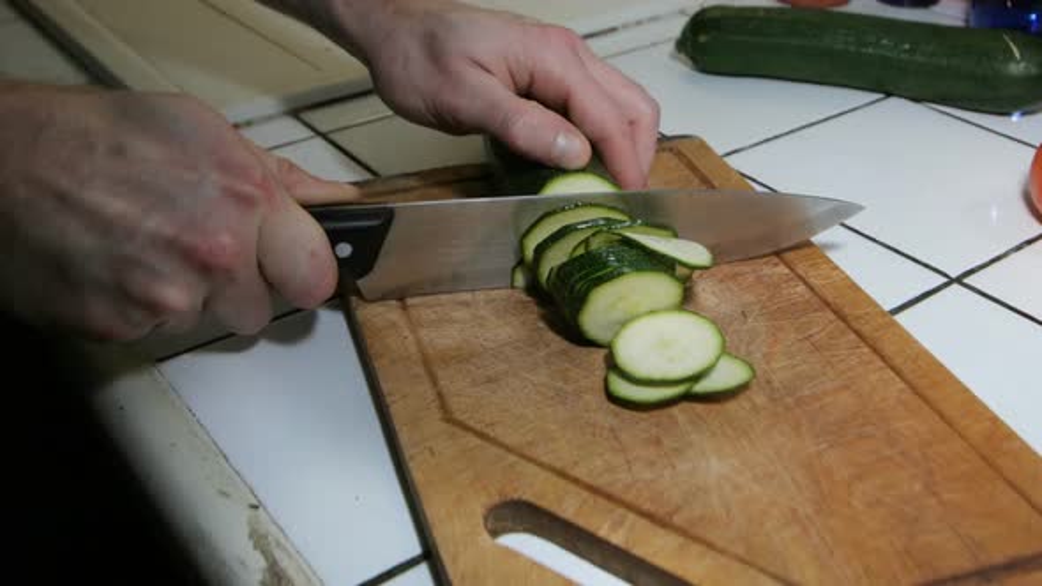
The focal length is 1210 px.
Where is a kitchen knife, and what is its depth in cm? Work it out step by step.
Location: (500, 226)
Edge pixels: (336, 247), (855, 210)
Apparent size = sqrt((855 - 336)^2 + (247 - 210)^2) = 520 px
Physical size: about 21.4 cm
Depth = focal length * physical size / apparent size = 1210 * 21.4 / 520 = 49.8 cm
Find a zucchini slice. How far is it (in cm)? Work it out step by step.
Location: (613, 288)
Edge pixels: (553, 297), (682, 283)
Apparent size = sqrt((682 - 553)^2 + (297 - 283)^2) = 130 px
Physical size: about 5.0 cm
Depth = focal length * physical size / apparent size = 1210 * 5.0 / 130 = 46.5 cm
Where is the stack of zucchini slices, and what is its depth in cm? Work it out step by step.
Location: (627, 295)
Edge pixels: (543, 189), (714, 392)
Apparent size = sqrt((714 - 543)^2 + (392 - 189)^2) = 265 px
Physical size: about 10.2 cm
Depth = focal length * physical size / apparent size = 1210 * 10.2 / 265 = 46.6 cm
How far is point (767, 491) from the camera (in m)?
0.418
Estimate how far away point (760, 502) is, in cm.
41.5
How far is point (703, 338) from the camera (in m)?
0.455
